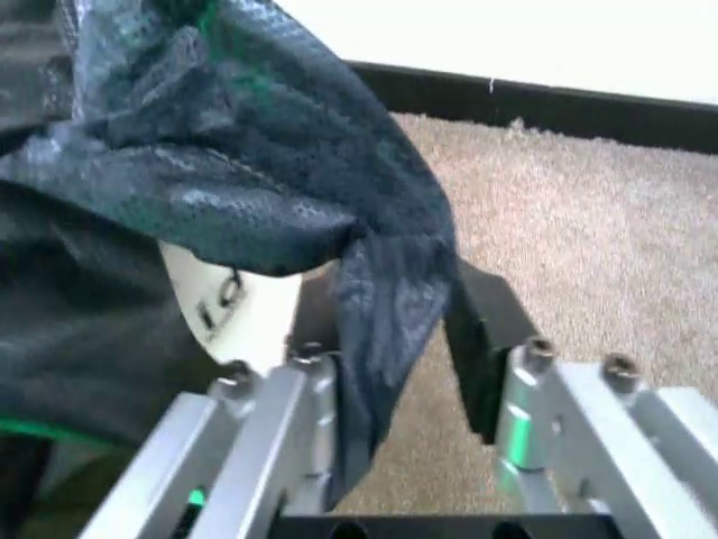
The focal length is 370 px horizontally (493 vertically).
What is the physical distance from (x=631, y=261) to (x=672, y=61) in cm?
18.7

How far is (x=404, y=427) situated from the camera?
32.4 cm

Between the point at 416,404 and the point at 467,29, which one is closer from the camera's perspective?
the point at 416,404

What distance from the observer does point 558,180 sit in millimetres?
459

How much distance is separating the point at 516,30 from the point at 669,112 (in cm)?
21.5

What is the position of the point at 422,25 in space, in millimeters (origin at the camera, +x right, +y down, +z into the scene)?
(81, -228, 449)

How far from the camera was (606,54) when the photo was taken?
1.407 feet

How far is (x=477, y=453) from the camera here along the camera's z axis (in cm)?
31.3

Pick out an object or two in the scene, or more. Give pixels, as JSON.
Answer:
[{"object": "bin", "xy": [230, 303]}, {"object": "bag", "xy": [381, 292]}]

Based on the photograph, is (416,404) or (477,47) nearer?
(416,404)

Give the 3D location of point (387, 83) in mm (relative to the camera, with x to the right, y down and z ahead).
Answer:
(42, -192, 499)

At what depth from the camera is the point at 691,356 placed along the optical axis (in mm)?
351

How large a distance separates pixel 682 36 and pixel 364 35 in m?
0.36

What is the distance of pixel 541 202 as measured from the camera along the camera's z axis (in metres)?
0.44

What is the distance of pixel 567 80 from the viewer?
1.500ft

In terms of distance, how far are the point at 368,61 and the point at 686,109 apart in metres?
0.40

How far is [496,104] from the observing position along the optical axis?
48.7 cm
